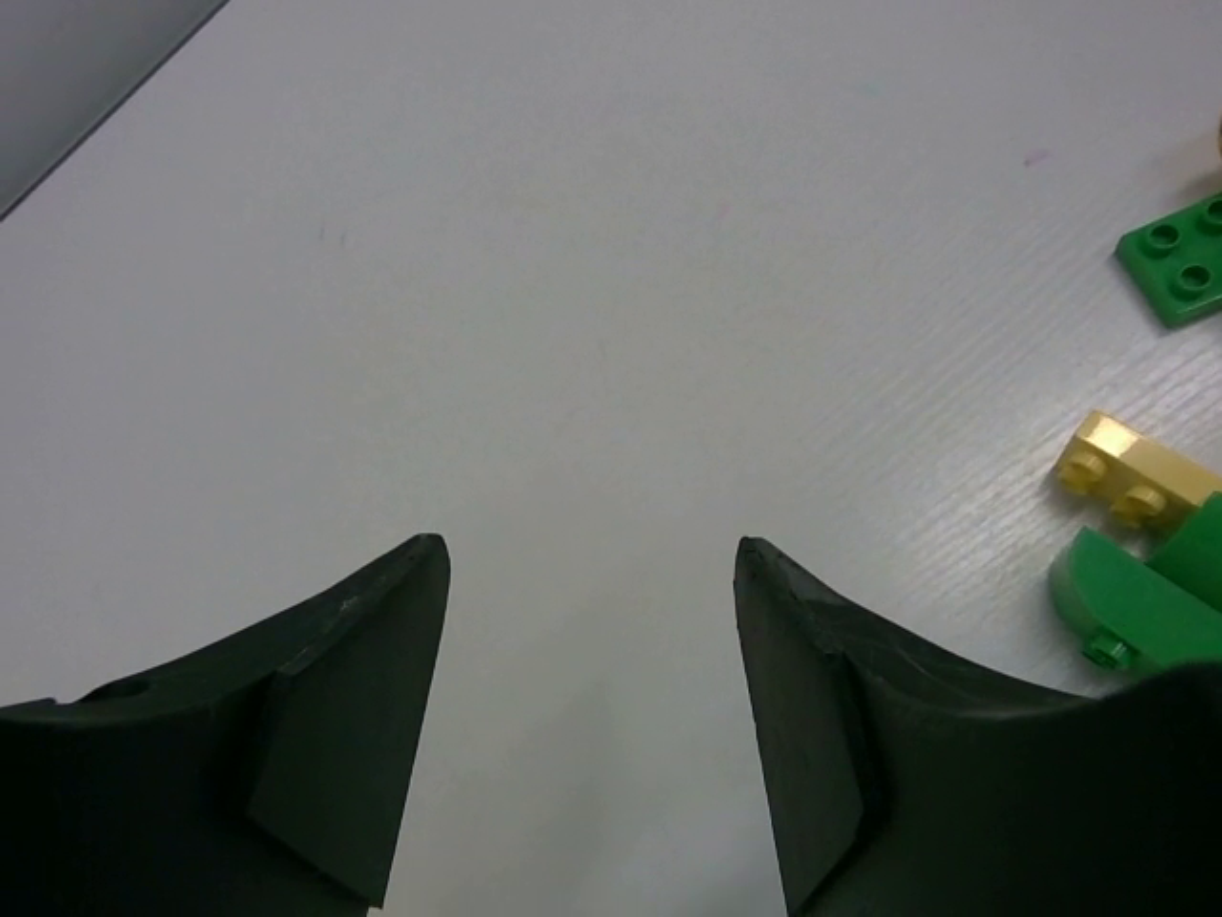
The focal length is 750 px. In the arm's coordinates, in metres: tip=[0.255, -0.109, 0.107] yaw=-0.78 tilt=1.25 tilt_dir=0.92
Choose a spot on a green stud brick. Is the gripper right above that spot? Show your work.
Green stud brick: at (1169, 256)
Spot straight below the gripper: (721, 624)
Gap right in the picture ~ 0.147 m
Gap up in the picture ~ 0.100 m
Picture right, in the arm's axes = (cos(yaw), sin(yaw)) = (cos(-0.78), sin(-0.78)) = (0.711, -0.703)
Picture up, in the arm's axes = (-sin(yaw), cos(yaw)) = (0.703, 0.711)
Move = gap right * picture right + gap up * picture up = 0.147 * (0.711, -0.703) + 0.100 * (0.703, 0.711) = (0.175, -0.032) m
New position = tip + move = (0.255, -0.109) + (0.175, -0.032) = (0.430, -0.141) m
Length of the move = sqrt(0.175**2 + (-0.032)**2) = 0.178 m
Lined up (within 0.02 m)? 0.178 >= 0.02, so no
